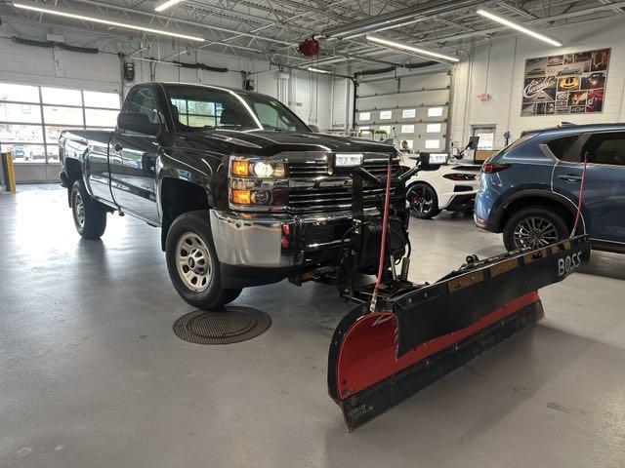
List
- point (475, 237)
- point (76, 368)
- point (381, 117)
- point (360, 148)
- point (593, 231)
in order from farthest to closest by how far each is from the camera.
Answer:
point (381, 117) → point (475, 237) → point (593, 231) → point (360, 148) → point (76, 368)

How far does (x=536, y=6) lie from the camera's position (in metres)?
12.5

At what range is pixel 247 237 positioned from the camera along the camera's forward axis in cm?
276

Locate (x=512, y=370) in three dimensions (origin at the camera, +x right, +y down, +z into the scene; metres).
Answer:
(1.20, 0.82, 2.65)

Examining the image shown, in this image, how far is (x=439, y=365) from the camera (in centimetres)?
249

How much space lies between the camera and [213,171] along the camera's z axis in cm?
290

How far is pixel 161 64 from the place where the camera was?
17.0 m

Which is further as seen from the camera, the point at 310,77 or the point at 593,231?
the point at 310,77

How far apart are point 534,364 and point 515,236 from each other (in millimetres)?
2635

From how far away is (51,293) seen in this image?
3.85 meters

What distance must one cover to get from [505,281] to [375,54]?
1803cm

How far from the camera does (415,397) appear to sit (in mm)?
2361

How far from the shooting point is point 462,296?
2.15 m

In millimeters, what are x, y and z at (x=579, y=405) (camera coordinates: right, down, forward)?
(1398, 897, 2309)

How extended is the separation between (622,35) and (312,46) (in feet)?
29.4

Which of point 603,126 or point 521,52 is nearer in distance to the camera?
point 603,126

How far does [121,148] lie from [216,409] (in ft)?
9.72

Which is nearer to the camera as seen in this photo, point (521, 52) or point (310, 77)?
point (521, 52)

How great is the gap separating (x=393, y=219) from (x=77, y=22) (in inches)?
626

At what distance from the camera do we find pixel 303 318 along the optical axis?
341 cm

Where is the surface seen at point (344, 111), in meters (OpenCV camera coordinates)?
(1.55, -5.97, 21.47)

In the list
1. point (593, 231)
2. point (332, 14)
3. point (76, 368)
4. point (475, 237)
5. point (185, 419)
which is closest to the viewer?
point (185, 419)

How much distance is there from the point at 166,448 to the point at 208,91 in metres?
3.10
